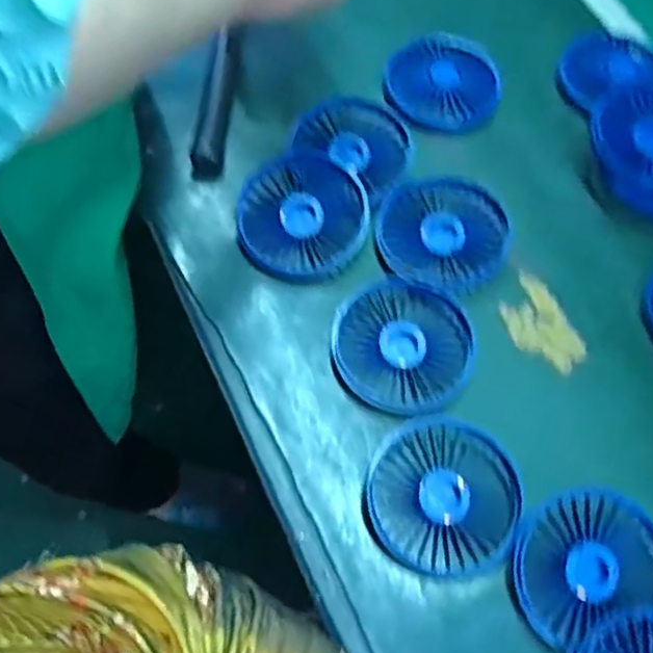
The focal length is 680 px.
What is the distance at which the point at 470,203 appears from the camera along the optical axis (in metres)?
0.487

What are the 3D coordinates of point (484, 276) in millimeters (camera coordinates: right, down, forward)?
(102, -31, 462)

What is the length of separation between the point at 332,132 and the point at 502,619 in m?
0.340

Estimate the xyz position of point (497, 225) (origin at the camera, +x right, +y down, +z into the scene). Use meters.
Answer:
(0.113, -0.067, 0.477)

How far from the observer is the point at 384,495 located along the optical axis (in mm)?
398

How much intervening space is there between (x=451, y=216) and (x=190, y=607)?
1.017ft

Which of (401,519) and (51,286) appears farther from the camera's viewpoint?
(51,286)

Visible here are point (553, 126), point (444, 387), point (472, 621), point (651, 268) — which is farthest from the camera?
point (553, 126)

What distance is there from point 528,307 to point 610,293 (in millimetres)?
53

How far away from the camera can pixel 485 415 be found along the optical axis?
434mm

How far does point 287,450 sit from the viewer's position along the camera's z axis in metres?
0.407

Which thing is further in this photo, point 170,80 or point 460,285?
point 170,80

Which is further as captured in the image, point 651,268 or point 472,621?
point 651,268

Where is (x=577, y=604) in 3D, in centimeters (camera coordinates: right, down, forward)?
(13.5, 15.3, 37.4)

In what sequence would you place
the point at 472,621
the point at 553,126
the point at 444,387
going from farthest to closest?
the point at 553,126 → the point at 444,387 → the point at 472,621

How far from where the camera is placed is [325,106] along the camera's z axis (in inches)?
19.94

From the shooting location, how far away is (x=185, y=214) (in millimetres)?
485

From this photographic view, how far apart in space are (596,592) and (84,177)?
0.389m

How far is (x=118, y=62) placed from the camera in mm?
286

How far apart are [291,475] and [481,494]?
11.1 centimetres

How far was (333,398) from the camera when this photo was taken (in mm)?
425

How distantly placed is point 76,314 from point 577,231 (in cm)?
36.4

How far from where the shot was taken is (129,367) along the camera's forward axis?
0.605 meters
